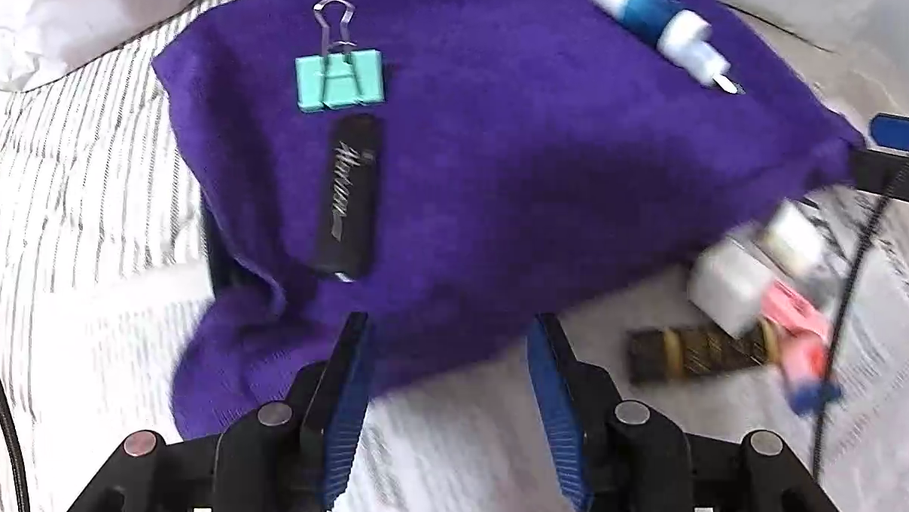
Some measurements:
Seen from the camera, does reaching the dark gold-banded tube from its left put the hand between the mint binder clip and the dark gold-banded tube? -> Yes
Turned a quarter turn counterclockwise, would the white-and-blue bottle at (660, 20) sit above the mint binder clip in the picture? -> Yes
